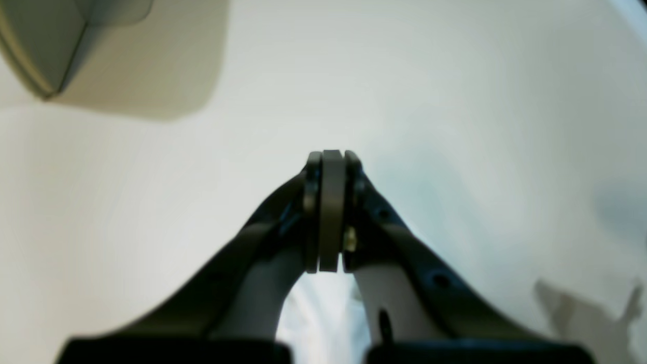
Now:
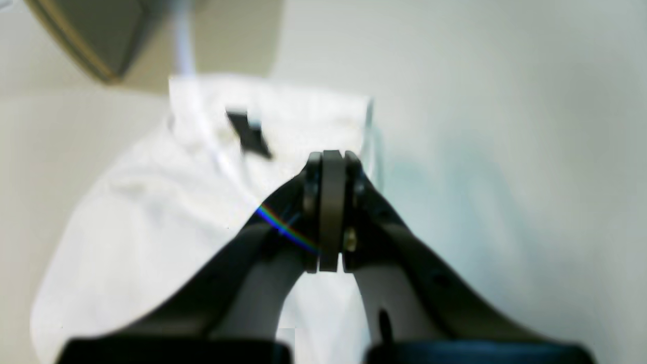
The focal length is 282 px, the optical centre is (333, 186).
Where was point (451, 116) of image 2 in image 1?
[385, 118]
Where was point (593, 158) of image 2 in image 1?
[500, 148]
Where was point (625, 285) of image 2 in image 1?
[525, 249]
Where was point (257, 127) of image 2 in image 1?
moved
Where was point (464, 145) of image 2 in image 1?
[396, 143]
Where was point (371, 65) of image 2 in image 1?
[313, 73]
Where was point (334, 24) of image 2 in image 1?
[276, 35]
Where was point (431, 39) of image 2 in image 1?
[365, 49]
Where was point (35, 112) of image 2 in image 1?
out of view
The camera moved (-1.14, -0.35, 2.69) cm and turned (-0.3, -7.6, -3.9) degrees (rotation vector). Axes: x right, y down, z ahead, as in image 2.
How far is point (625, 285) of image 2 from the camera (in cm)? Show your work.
In image 1: (525, 249)
Lens distortion: too large to triangulate
Depth by eye ≈ 19.6 cm
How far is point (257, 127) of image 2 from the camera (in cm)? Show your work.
In image 1: it moved, so can't triangulate
Depth by eye ≈ 21.1 cm
